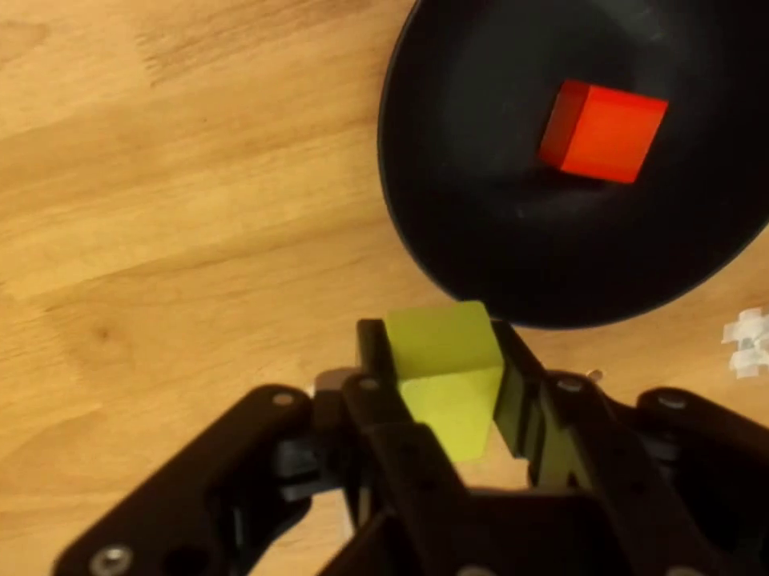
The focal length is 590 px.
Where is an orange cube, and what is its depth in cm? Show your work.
Position in the image: (605, 132)
Edge pixels: (591, 177), (611, 90)
Size in the image = √((611 − 591)² + (177 − 90)²) = 89 px
True size ≈ 3.7 cm
Depth = focal length × true size ÷ size in the image = 590 × 3.7 ÷ 89 = 24.5 cm
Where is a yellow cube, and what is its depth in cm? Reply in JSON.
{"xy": [448, 380], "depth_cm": 14.6}
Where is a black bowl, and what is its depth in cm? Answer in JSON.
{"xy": [611, 240], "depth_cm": 28.2}
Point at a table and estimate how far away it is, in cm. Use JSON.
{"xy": [50, 321], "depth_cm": 31.6}
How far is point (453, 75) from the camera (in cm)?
26.8
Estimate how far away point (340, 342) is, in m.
0.332
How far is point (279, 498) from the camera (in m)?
0.119
